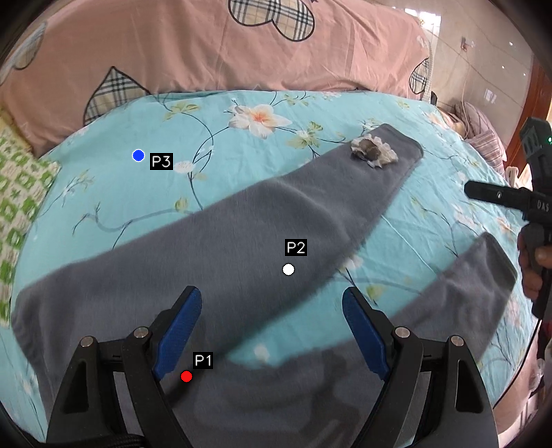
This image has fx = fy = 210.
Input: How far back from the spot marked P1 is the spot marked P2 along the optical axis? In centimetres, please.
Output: about 6 cm
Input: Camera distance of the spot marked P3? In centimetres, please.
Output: about 32 cm
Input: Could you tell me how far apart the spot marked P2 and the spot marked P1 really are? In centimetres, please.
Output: about 13 cm
